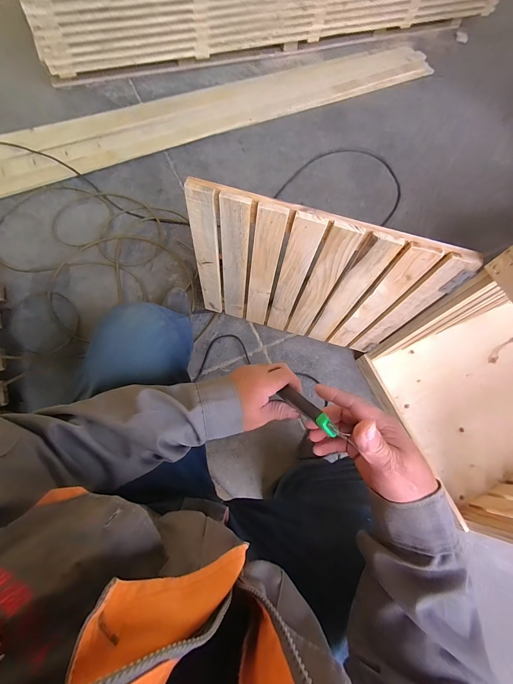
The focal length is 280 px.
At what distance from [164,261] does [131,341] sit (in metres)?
0.74

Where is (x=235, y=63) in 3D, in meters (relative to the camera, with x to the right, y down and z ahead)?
(-0.117, -1.537, 1.543)

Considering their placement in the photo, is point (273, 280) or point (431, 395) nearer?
point (273, 280)

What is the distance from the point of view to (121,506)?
0.22m

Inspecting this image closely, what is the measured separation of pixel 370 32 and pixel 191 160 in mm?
1401

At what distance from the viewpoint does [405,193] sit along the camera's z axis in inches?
52.24

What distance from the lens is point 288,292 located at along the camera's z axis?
2.403 feet

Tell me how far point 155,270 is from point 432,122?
5.248 feet

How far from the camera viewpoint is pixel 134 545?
0.693 ft

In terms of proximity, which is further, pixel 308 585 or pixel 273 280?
pixel 273 280

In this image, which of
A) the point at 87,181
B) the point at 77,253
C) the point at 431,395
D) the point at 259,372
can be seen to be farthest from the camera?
the point at 87,181

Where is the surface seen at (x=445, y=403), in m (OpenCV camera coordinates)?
(0.642, 0.211, 0.951)

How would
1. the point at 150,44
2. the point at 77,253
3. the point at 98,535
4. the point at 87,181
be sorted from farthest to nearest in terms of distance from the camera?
the point at 150,44 → the point at 87,181 → the point at 77,253 → the point at 98,535

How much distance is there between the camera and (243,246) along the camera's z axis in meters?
0.62

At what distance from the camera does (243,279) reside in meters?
0.73

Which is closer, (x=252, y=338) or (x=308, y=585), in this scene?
(x=308, y=585)

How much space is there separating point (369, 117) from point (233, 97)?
708 millimetres

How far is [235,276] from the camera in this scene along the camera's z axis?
2.418ft

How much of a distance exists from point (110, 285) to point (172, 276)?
227mm

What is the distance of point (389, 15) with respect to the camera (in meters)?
1.58

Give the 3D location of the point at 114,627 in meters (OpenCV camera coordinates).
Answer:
(-0.073, 0.147, 0.144)

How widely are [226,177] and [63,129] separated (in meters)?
0.82

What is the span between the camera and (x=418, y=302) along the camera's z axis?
62.7cm
